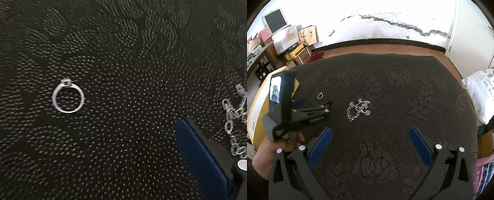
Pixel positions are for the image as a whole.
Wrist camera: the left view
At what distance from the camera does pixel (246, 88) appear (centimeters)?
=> 16.1
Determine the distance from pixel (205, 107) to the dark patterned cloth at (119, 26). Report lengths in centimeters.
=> 8.9
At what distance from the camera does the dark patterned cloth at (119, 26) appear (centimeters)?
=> 16.3
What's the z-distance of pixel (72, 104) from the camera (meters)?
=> 0.132
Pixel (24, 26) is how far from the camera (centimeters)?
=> 14.9
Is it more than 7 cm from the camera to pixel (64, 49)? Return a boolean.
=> True
